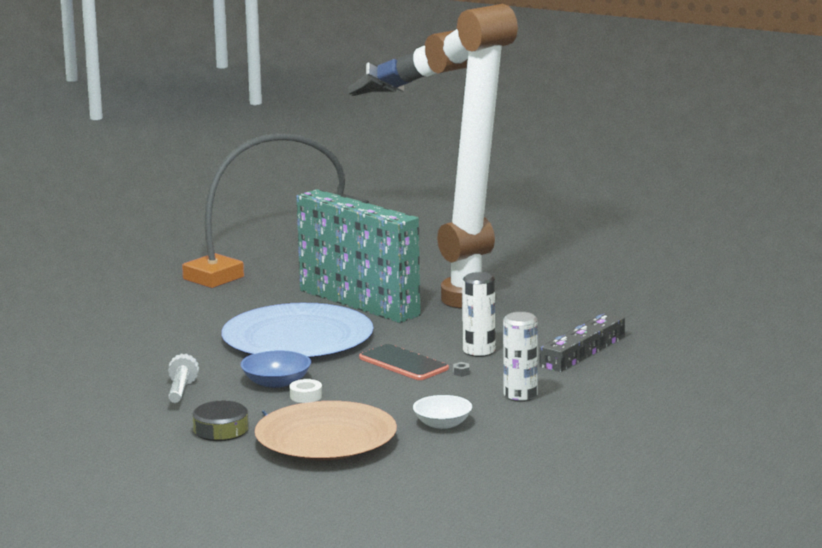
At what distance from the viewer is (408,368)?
3592mm

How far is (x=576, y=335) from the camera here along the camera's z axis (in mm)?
3643

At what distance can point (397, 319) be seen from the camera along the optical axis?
12.513 feet

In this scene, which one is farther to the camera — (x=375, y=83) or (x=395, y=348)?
(x=375, y=83)

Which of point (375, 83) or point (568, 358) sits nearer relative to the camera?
point (568, 358)

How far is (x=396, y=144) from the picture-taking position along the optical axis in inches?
191.82

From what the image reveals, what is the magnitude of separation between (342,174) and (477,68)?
1.948 ft

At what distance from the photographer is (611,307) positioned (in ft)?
12.685

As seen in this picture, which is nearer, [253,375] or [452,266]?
[253,375]

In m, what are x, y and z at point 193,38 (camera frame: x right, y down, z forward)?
(-0.578, -0.626, 5.867)

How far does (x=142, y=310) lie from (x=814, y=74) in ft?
7.062

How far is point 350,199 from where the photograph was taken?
3888 mm

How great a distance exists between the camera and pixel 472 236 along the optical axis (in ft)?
12.601

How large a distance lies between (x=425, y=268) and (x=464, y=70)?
1.493m

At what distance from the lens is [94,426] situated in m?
3.410

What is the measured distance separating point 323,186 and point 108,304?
78.1 cm

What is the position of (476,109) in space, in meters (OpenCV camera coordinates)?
(0.111, -0.279, 3.734)
